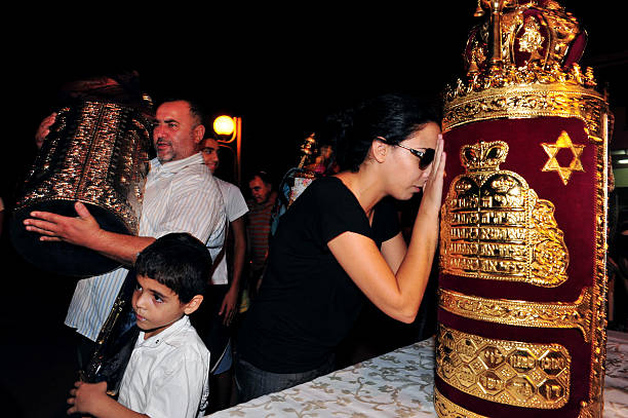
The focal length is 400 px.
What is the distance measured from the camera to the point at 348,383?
91 centimetres

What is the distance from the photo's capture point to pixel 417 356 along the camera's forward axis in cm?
112

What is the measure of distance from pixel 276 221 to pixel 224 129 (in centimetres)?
459

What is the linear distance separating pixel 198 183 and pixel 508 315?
1.29 meters

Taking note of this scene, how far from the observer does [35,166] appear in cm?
103

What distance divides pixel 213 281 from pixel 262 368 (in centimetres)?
131

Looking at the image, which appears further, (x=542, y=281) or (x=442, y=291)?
(x=442, y=291)

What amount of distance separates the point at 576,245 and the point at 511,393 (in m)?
0.25

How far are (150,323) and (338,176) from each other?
2.24 feet

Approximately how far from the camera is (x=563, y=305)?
2.03ft

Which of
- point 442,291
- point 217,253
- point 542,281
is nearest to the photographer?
point 542,281

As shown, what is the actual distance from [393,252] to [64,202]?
1.03 metres

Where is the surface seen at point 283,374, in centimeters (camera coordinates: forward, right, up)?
(123, -9, -50)

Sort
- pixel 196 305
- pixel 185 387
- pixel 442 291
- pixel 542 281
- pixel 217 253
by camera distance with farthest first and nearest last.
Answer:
pixel 217 253
pixel 196 305
pixel 185 387
pixel 442 291
pixel 542 281

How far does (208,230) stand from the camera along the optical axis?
1600 millimetres

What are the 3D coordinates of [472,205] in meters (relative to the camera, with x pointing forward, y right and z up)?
(0.67, 0.26, 0.01)

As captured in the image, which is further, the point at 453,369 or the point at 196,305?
the point at 196,305

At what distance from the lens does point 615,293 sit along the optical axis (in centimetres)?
361

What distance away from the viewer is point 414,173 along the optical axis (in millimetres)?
1066

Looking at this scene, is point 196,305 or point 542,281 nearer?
point 542,281

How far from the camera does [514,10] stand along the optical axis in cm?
69

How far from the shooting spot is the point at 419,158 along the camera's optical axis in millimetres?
1048

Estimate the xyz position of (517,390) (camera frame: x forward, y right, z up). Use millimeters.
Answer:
(633, 321, -286)
